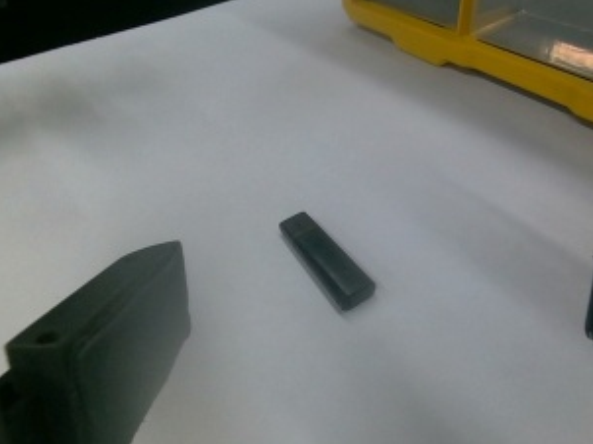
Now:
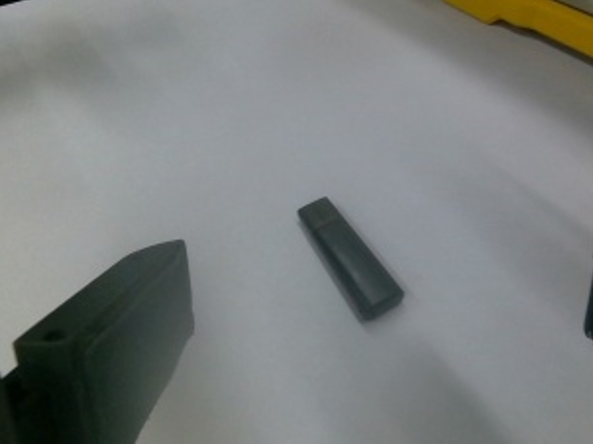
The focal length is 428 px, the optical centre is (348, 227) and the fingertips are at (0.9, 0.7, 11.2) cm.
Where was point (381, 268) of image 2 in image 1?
[355, 266]
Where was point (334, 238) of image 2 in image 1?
[313, 245]
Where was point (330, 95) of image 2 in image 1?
[304, 129]
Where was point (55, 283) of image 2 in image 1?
[56, 299]
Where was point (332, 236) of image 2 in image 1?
[311, 243]
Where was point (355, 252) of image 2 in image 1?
[331, 255]
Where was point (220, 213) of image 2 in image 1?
[209, 229]
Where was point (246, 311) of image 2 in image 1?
[236, 311]
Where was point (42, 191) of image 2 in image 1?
[40, 220]
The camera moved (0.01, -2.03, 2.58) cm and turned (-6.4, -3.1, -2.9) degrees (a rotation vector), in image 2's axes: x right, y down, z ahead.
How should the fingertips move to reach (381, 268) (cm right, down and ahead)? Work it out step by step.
Same point in image 1: (355, 266)
Lens distortion: small
With the camera's turn undone = (355, 266) rotated by (6.4, 3.1, 2.9) degrees = (377, 219)
Disparity in y = 219 − 268 = -49 px
Pixels from centre = 219 − 227 = -8 px
Depth = (focal length × move down − pixels from centre × move ahead) / disparity = (428 × (-2.03) − (-8) × 2.58) / (-49) = (-868.84 − (-20.64)) / (-49) = -848.2 / (-49) = 17.3 cm
Right of the camera = (x − centre x) × depth / focal length = (381 − 348) × 17.3 / 428 = 1.3 cm
Down from the camera = (y − centre y) × depth / focal length = (268 − 227) × 17.3 / 428 = 1.7 cm
Offset = (right, down, depth) − fingertips = (1.3, 1.7, 17.3) − (0.9, 0.7, 11.2) = (0.4, 1.0, 6.1) cm
Between the fingers? no
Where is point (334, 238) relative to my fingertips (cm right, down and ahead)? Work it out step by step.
Same point in image 1: (313, 245)
Lens distortion: small
With the camera's turn undone = (313, 245) rotated by (6.4, 3.1, 2.9) degrees = (337, 196)
Disparity in y = 196 − 238 = -42 px
Pixels from centre = 196 − 227 = -31 px
Depth = (focal length × move down − pixels from centre × move ahead) / disparity = (428 × (-2.03) − (-31) × 2.58) / (-42) = (-868.84 − (-79.98)) / (-42) = -788.86 / (-42) = 18.8 cm
Right of the camera = (x − centre x) × depth / focal length = (334 − 348) × 18.8 / 428 = -0.6 cm
Down from the camera = (y − centre y) × depth / focal length = (238 − 227) × 18.8 / 428 = 0.5 cm
Offset = (right, down, depth) − fingertips = (-0.6, 0.5, 18.8) − (0.9, 0.7, 11.2) = (-1.5, -0.2, 7.6) cm
Between the fingers? no
